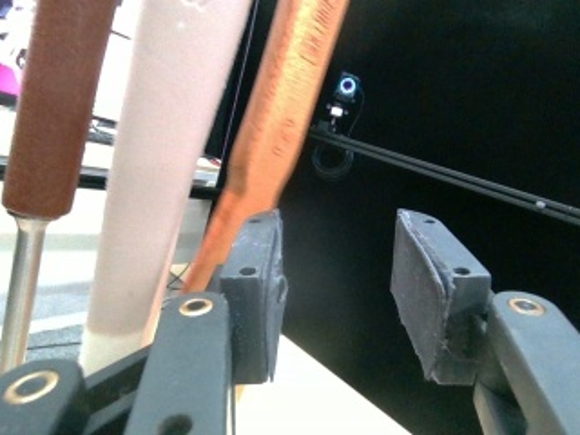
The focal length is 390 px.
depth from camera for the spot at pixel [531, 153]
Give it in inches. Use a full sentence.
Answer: The spot at pixel [531, 153] is at a depth of 41.1 inches.
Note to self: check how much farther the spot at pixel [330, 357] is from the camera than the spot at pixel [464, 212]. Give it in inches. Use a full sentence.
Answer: The spot at pixel [330, 357] sits deeper in the scene than the spot at pixel [464, 212], by 11.3 inches.
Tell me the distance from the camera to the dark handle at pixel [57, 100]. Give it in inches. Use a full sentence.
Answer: As far as I can tell, the dark handle at pixel [57, 100] is 4.0 inches from the camera.
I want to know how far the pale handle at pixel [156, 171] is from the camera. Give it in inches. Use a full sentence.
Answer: The pale handle at pixel [156, 171] lies at roughly 3.4 inches from the camera.
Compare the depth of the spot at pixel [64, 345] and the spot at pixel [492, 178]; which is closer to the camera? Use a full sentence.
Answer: Comparing the spot at pixel [64, 345] with the spot at pixel [492, 178], the nearer to the camera is the spot at pixel [492, 178].
